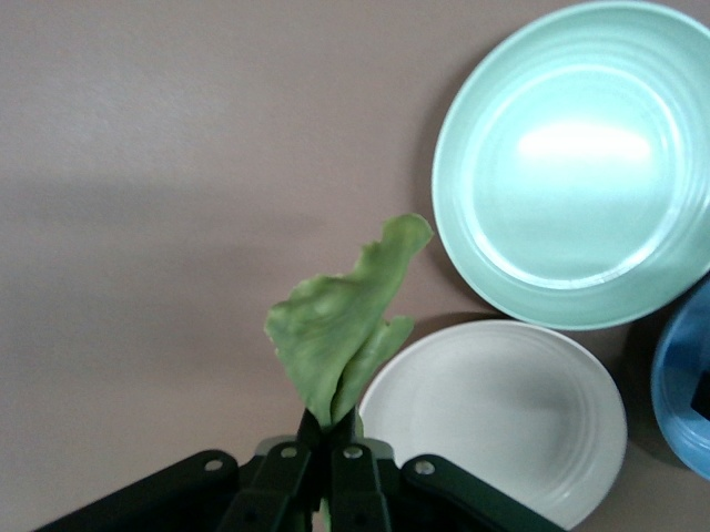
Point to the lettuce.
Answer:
(338,321)

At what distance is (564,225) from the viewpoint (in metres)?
0.291

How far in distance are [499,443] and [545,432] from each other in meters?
0.036

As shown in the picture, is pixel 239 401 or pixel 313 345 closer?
pixel 313 345

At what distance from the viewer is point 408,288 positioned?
313mm

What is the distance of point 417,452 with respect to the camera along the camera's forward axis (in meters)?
0.337

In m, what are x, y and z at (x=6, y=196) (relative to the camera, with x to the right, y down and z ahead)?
(-0.250, -0.053, 0.303)

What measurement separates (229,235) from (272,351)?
3.68 inches

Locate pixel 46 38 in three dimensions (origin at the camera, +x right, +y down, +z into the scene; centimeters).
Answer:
(-20.2, -15.1, 27.7)

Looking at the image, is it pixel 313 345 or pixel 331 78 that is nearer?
pixel 313 345

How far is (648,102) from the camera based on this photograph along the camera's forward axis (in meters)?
0.271

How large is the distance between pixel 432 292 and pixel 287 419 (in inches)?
6.04

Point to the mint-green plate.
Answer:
(577, 166)

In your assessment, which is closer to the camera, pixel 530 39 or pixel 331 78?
pixel 530 39

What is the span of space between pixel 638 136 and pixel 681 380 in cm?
18.1

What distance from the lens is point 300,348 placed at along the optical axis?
0.134 m

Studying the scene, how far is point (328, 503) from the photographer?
4.41 inches

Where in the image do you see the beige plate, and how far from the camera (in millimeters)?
[499,411], 328 millimeters

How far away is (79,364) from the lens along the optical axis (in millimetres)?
335

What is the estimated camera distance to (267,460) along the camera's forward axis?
114 mm
